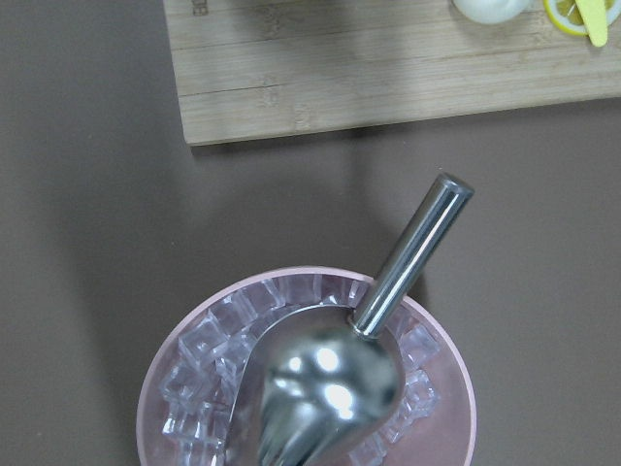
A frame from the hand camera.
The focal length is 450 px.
Does the spot at pixel <446, 385> lie beyond 0.13 m of the camera? Yes or no?
=> Yes.
Say whether the spot at pixel <276, 437> sits closer to the lens than the spot at pixel <76, 449> does. Yes or no?
=> Yes.
how far past the spot at pixel <253, 310> is the spot at pixel <551, 441>, depth-wise
=> Roughly 0.100 m.
Judging from the image, how far is the spot at pixel <253, 310> from the spot at pixel <446, 385>?
=> Roughly 0.132 m.
Need depth of the spot at pixel <2, 86> from the camera.
=> Roughly 0.319 m.
camera to the spot at pixel <563, 183> distance pls
=> Roughly 0.343 m.
